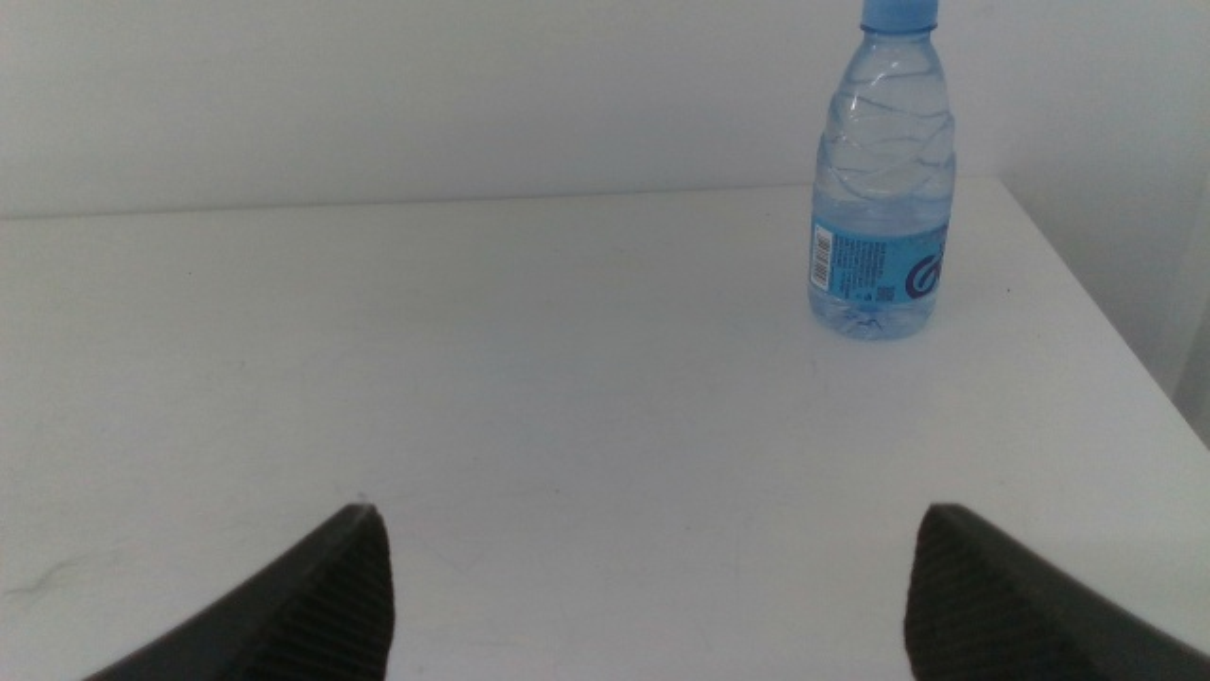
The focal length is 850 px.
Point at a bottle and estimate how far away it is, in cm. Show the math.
Location: (883, 161)
Opposite edges: (817, 164), (952, 172)
Apparent size = √((952 − 817)² + (172 − 164)²) = 135 px
Real size ≈ 6.2 cm
Distance = focal length × real size ÷ apparent size = 850 × 6.2 ÷ 135 = 39.0 cm
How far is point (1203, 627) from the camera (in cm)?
28.1
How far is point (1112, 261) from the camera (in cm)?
63.4
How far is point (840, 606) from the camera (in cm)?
29.8
